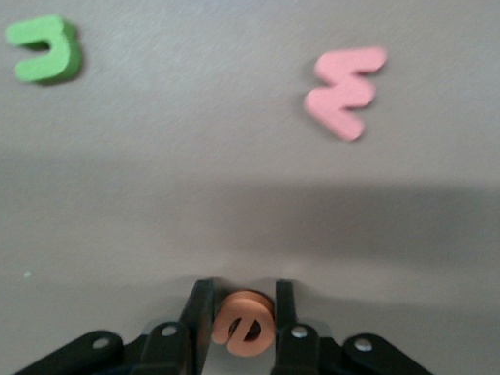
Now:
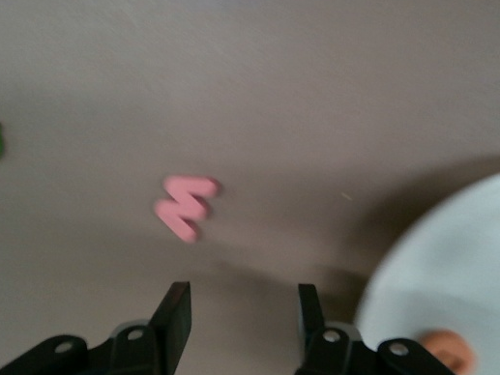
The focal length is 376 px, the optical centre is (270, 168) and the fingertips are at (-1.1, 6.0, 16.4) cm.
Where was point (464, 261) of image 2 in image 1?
out of view
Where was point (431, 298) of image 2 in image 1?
out of view
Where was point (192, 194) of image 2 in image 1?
[358, 71]
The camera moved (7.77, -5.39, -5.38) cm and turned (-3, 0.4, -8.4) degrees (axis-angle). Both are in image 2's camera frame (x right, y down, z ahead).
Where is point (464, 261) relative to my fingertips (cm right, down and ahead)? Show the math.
Match in image 1: out of view, so can't triangulate
Estimated depth ≈ 18.8 cm
Right of the camera = (x - centre x) · depth / focal length = (464 - 270) · 18.8 / 376 = 9.7 cm
Down from the camera = (y - centre y) · depth / focal length = (261 - 168) · 18.8 / 376 = 4.7 cm
Offset = (right, down, depth) - fingertips = (9.7, 4.7, 18.8) - (-1.1, 6.0, 16.4) = (10.8, -1.3, 2.4) cm
Between the fingers? no
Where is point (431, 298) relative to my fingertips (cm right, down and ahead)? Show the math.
Match in image 1: out of view, so can't triangulate
Estimated depth ≈ 19.1 cm
Right of the camera ≈ 8.3 cm
Down from the camera ≈ 6.7 cm
Offset = (right, down, depth) - fingertips = (8.3, 6.7, 19.1) - (-1.1, 6.0, 16.4) = (9.4, 0.7, 2.7) cm
Between the fingers? no
